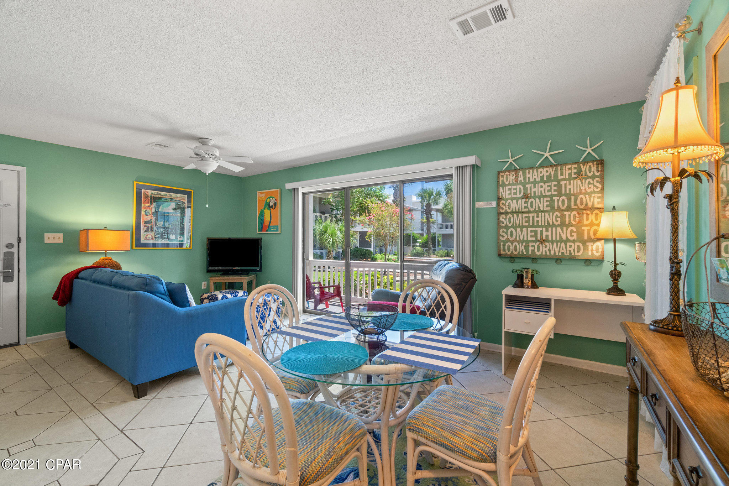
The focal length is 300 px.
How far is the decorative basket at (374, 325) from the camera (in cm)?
152.5
